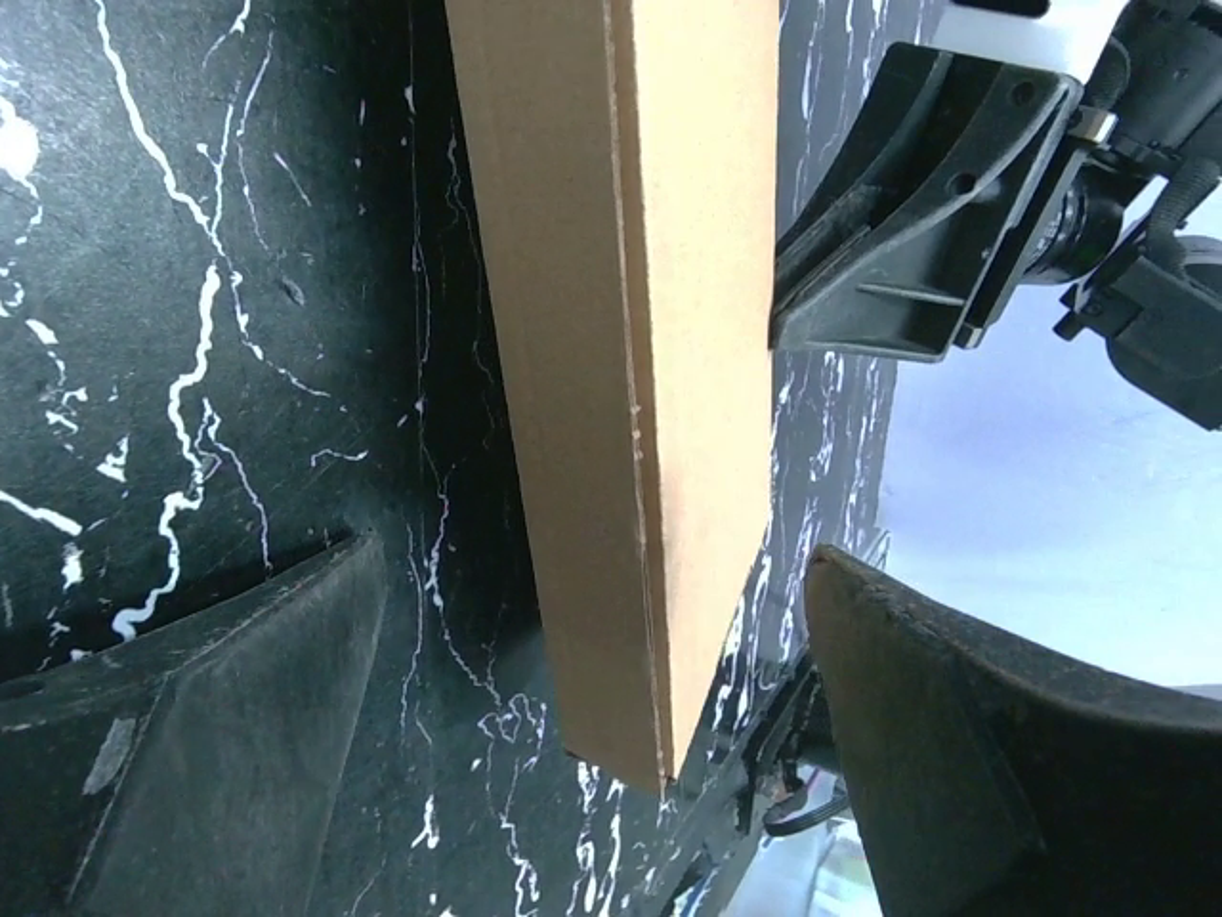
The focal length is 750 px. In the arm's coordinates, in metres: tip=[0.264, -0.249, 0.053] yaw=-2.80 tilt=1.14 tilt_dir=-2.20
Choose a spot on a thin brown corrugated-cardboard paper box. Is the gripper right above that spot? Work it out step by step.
Thin brown corrugated-cardboard paper box: pixel (621, 115)
Going straight down, the gripper lands at: (522, 541)
Offset right in the picture: about -0.007 m, after correcting for the viewing angle (in raw pixels, the point is right of the landing spot)
Offset up in the picture: about 0.080 m
Picture right, in the arm's axes = (cos(yaw), sin(yaw)) = (cos(-2.80), sin(-2.80)) = (-0.942, -0.335)
Picture up, in the arm's axes = (-sin(yaw), cos(yaw)) = (0.335, -0.942)
Move = offset right * picture right + offset up * picture up = -0.007 * (-0.942, -0.335) + 0.080 * (0.335, -0.942) = (0.033, -0.073) m
Goal = tip + move = (0.264, -0.249) + (0.033, -0.073) = (0.297, -0.322) m
Distance to move = sqrt(0.033^2 + (-0.073)^2) = 0.080 m
Lined up (within 0.02 m)? 0.080 >= 0.02, so no
